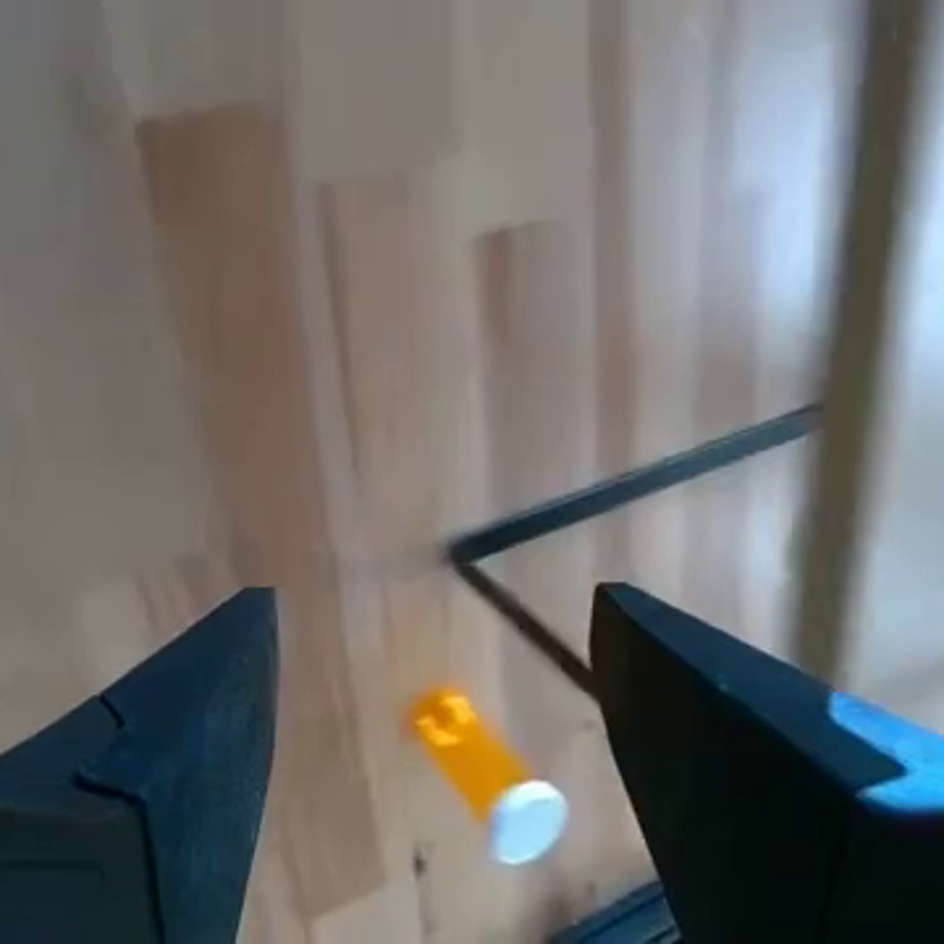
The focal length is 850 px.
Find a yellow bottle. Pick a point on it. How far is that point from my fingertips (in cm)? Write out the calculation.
Where the fingertips would meet: at (450, 617), depth ~ 10.9 cm
Yellow bottle: at (517, 803), depth ~ 25.6 cm
Forward = object depth - fingertip depth = 25.6 - 10.9 = 14.7 cm
Right of the fingertips ~ 3.5 cm
Down from the fingertips ~ 8.2 cm
Total distance = sqrt(forward**2 + right**2 + down**2) = sqrt(14.7**2 + 3.5**2 + 8.2**2) = 17.2 cm
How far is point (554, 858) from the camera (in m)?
0.38
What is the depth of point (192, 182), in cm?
20.8
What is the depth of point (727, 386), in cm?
31.5
